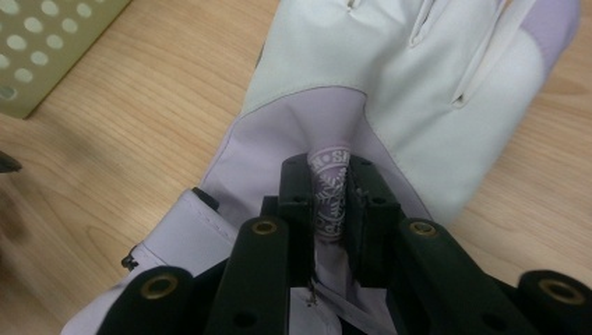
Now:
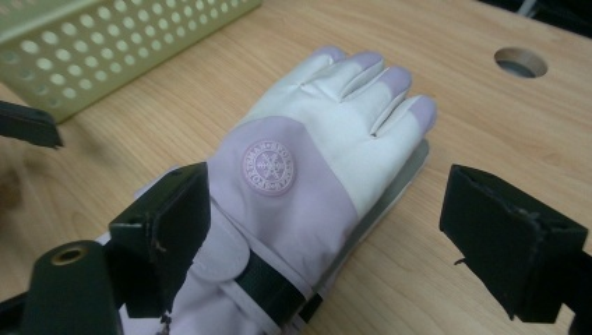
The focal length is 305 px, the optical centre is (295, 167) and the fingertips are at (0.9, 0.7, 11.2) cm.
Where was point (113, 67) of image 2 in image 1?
[66, 26]
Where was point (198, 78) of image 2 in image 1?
[181, 16]
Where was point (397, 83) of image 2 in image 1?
out of view
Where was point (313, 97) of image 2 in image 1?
[373, 31]
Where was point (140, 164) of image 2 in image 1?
[146, 152]
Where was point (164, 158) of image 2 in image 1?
[171, 139]
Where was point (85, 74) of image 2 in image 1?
[34, 45]
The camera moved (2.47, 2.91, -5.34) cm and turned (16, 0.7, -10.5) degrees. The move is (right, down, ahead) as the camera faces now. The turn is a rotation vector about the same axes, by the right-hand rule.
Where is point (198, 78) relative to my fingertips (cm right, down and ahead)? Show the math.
Match in image 1: (181, 16)
Lens distortion: small
With the camera's turn undone = (181, 16) rotated by (-16, -0.7, 10.5) degrees = (207, 94)
Parallax in y = 94 - 78 = 16 px
Pixels from centre = 94 - 167 = -73 px
Depth = (focal length * move down - pixels from centre * move ahead) / parallax = (305 * 2.91 - (-73) * (-5.34)) / 16 = (887.55 - 389.82) / 16 = 497.73 / 16 = 31.1 cm
Right of the camera = (x - centre x) * depth / focal length = (198 - 295) * 31.1 / 305 = -9.9 cm
Down from the camera = (y - centre y) * depth / focal length = (78 - 167) * 31.1 / 305 = -9.1 cm
Offset = (right, down, depth) - fingertips = (-9.9, -9.1, 31.1) - (0.9, 0.7, 11.2) = (-10.8, -9.8, 19.9) cm
Would the fingertips close on that exact spot? no
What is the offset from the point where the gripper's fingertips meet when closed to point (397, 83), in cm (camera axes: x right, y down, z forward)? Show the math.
Match in image 1: out of view, so can't triangulate
Estimated depth: about 20.4 cm
Right of the camera = (x - centre x) * depth / focal length = (397 - 295) * 20.4 / 305 = 6.8 cm
Down from the camera = (y - centre y) * depth / focal length = (83 - 167) * 20.4 / 305 = -5.6 cm
Offset = (right, down, depth) - fingertips = (6.8, -5.6, 20.4) - (0.9, 0.7, 11.2) = (5.9, -6.3, 9.2) cm
Would the fingertips close on that exact spot? no
